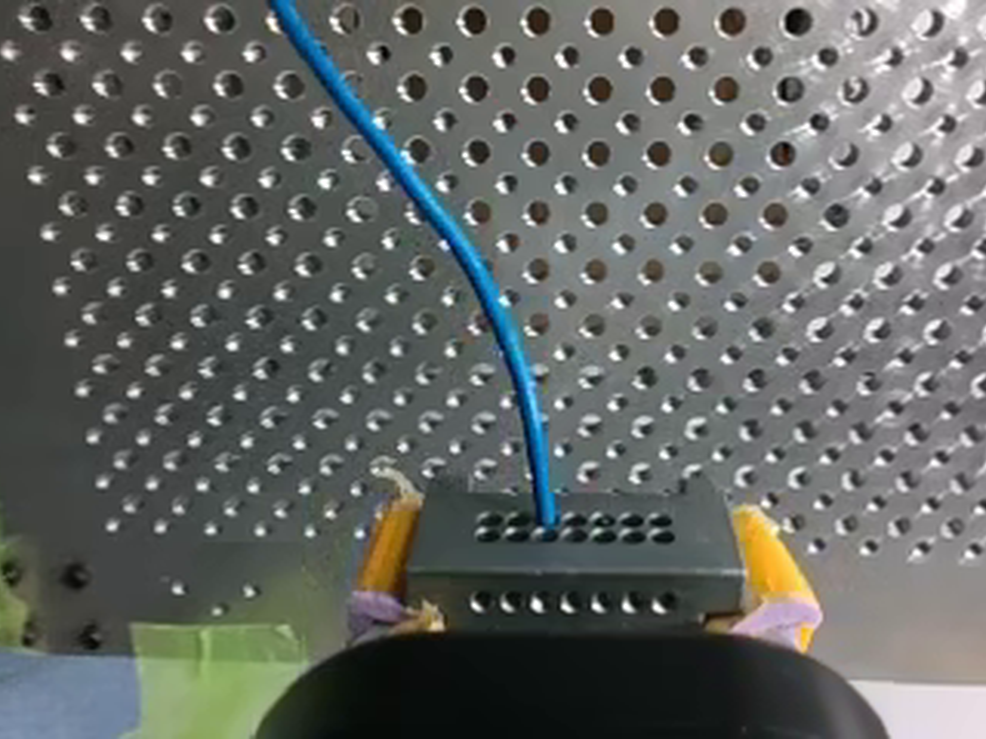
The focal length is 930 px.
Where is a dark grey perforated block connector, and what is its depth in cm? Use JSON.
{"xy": [636, 568], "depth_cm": 11.4}
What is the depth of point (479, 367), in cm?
34.4
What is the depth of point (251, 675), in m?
0.404
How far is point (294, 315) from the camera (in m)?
0.334
